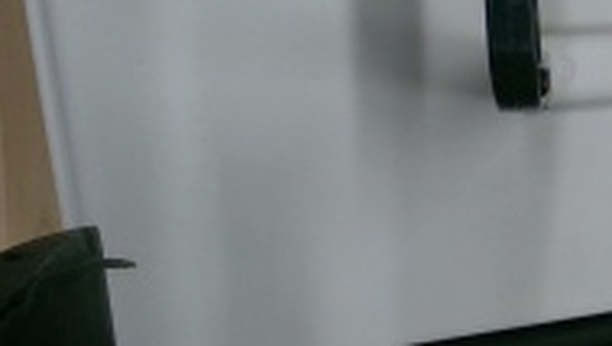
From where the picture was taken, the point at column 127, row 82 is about 129 millimetres away.
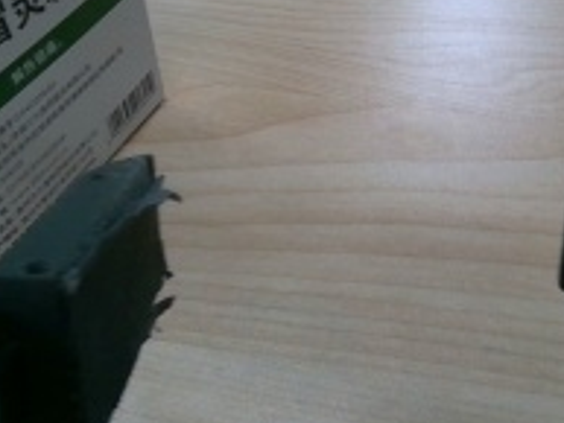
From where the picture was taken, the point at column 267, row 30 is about 211 millimetres away.
